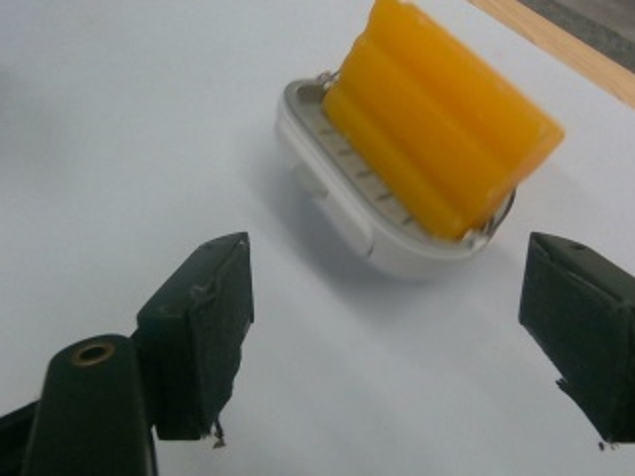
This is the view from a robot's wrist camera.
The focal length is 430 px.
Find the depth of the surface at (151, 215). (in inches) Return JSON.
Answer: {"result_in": 10.0}
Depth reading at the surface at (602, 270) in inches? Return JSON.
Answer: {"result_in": 3.0}
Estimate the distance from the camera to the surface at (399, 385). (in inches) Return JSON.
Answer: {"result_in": 8.0}
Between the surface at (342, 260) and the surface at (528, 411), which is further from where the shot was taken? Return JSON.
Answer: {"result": "surface at (342, 260)"}
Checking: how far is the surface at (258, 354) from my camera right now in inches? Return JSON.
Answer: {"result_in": 8.4}
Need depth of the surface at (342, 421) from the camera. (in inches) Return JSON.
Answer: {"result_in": 7.8}
